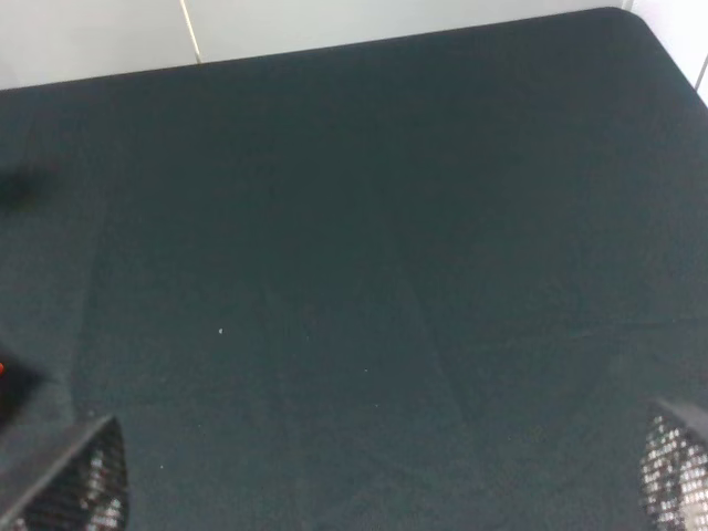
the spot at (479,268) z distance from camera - 479mm
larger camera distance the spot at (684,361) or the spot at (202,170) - the spot at (202,170)
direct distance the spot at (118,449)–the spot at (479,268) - 394mm
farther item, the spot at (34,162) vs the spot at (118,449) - the spot at (34,162)
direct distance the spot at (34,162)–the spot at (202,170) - 151mm
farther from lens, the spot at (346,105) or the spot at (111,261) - the spot at (346,105)
